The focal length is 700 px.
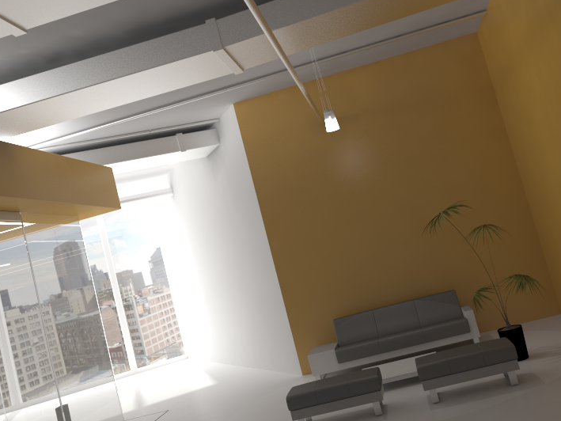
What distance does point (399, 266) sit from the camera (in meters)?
11.0

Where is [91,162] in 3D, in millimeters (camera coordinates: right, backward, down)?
(-3155, -11680, -800)

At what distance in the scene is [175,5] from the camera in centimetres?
690

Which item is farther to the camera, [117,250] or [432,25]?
[117,250]

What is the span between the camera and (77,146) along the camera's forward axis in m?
11.7

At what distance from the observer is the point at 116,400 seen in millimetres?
10618

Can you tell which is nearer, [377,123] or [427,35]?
[427,35]

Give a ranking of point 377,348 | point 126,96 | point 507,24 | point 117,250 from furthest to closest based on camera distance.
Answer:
point 117,250
point 377,348
point 507,24
point 126,96

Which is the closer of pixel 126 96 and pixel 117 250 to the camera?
pixel 126 96

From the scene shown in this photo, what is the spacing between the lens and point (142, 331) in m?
18.3

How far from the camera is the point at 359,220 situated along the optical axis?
11077mm

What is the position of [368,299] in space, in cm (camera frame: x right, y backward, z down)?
(137, -1102, 139)

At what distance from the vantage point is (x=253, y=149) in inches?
448

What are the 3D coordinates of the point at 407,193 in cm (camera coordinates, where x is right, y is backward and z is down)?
(199, -1098, -27)

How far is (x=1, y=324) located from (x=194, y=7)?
4276mm

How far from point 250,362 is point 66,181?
5620 millimetres

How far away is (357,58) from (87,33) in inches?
189

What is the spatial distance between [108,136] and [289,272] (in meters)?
3.71

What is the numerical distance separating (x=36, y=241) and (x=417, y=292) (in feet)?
18.5

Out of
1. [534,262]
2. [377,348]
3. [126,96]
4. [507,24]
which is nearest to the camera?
[126,96]

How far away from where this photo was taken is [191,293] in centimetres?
1677

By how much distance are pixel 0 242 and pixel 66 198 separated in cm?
119

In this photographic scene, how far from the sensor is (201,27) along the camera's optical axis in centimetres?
704
